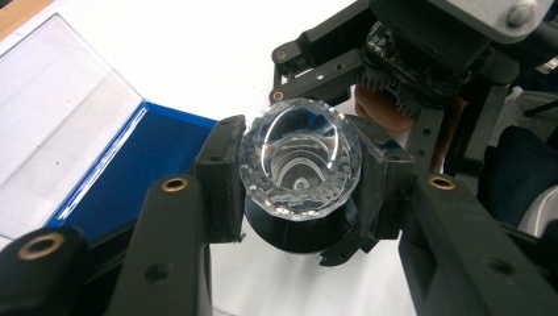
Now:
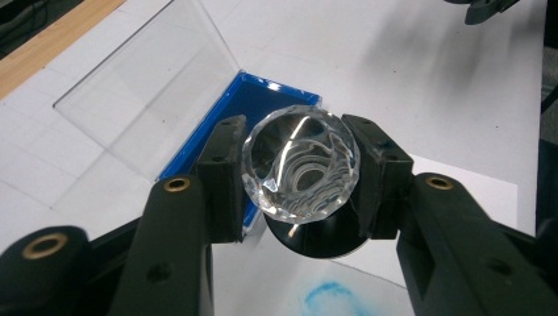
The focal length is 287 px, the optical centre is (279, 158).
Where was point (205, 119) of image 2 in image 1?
[101, 159]
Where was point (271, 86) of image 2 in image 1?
[178, 115]
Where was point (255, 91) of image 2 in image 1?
[160, 122]
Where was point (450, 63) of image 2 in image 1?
hidden
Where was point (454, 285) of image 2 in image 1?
on the gripper
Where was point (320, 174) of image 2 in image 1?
moved
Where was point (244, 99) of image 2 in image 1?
[147, 132]
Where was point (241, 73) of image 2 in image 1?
[144, 102]
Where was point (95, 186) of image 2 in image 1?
out of view
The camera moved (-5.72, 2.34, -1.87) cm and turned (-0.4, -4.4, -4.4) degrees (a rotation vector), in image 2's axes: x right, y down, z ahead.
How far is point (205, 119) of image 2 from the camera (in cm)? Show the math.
Same point in image 1: (101, 159)
Lens distortion: small
With the camera's turn undone = (101, 159) rotated by (0.4, 4.4, 4.4) degrees = (131, 145)
Parallax in x = 131 - 205 = -74 px
Pixels from centre = 131 - 279 = -148 px
Depth = (focal length * move right - pixels from centre * move ahead) / parallax = (287 * (-5.72) - (-148) * (-1.87)) / (-74) = (-1641.64 - 276.76) / (-74) = -1918.4 / (-74) = 25.9 cm
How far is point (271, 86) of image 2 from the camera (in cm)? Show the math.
Same point in image 1: (178, 115)
Lens distortion: small
With the camera's turn undone = (178, 115) rotated by (0.4, 4.4, 4.4) degrees = (206, 107)
Parallax in x = 206 - 271 = -65 px
Pixels from centre = 206 - 279 = -73 px
Depth = (focal length * move right - pixels from centre * move ahead) / parallax = (287 * (-5.72) - (-73) * (-1.87)) / (-65) = (-1641.64 - 136.51) / (-65) = -1778.15 / (-65) = 27.4 cm
